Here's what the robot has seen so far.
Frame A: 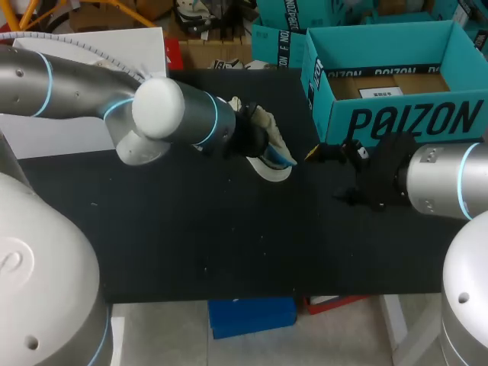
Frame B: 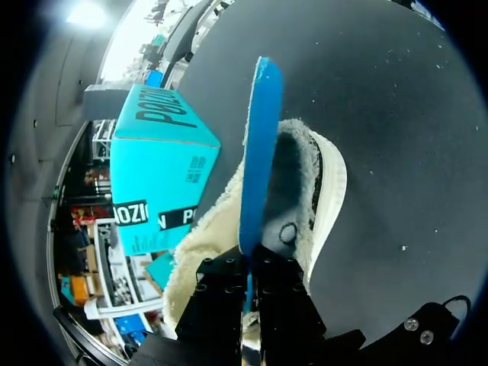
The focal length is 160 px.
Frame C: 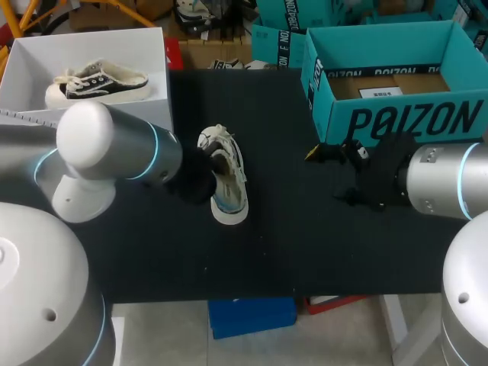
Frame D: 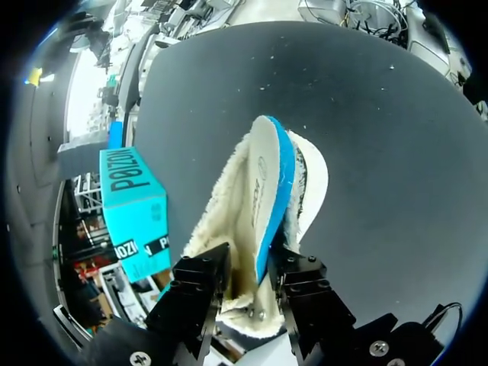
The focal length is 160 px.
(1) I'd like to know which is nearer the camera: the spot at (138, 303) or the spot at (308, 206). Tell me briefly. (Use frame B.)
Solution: That would be the spot at (308, 206).
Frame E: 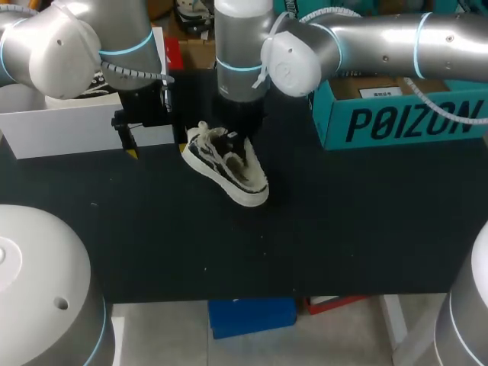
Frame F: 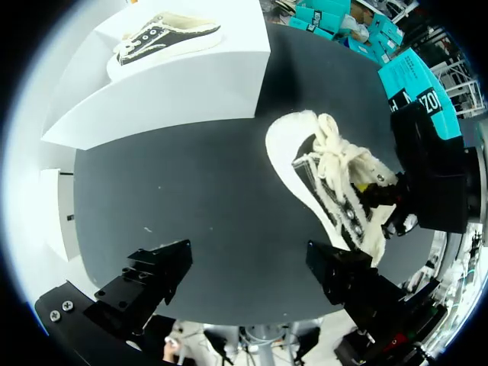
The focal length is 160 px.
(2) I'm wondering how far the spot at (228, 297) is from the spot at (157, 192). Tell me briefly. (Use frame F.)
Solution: The distance is about 21.2 cm.
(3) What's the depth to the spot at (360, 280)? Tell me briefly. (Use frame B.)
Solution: Roughly 9.9 cm.
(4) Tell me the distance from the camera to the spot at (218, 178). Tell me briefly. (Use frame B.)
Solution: Roughly 24.2 cm.
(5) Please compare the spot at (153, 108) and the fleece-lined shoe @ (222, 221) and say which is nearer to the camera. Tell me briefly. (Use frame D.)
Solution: The fleece-lined shoe @ (222, 221) is in front.
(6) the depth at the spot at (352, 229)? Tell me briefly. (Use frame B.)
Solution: Depth: 11.0 cm.
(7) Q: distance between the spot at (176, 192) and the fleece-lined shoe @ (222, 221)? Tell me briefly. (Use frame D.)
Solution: Roughly 22.4 cm in a straight line.
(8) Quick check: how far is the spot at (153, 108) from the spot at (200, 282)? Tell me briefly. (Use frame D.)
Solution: roughly 45.7 cm
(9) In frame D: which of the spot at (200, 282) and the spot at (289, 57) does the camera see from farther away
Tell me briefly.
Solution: The spot at (289, 57) is farther.
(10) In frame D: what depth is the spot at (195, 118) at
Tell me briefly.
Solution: Around 22.8 cm.
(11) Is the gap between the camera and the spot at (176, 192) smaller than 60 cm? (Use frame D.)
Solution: yes
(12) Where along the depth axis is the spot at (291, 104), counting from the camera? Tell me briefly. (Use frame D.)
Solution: Depth: 13.6 cm.
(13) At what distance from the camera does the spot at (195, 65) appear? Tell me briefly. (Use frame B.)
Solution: I'd say 33.9 cm.
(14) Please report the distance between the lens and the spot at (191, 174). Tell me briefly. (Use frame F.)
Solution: About 22.4 cm.
